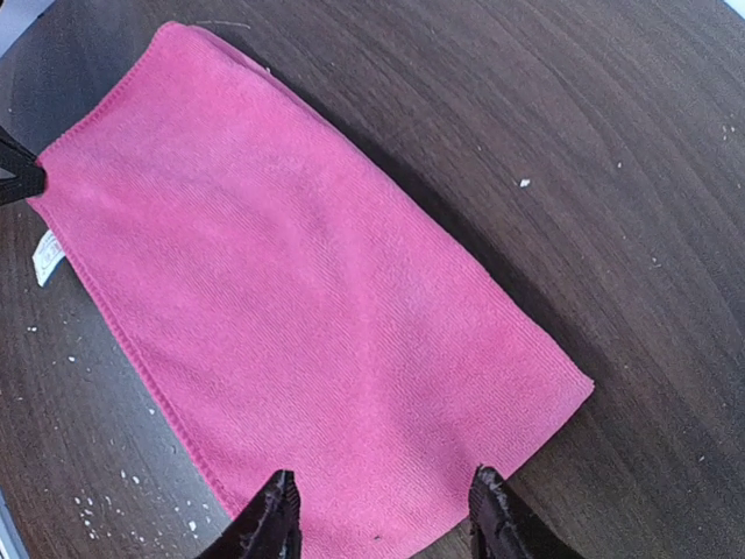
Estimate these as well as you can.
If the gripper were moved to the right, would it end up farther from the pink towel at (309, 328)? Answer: Yes.
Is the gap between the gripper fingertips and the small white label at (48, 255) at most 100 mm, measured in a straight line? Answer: No.
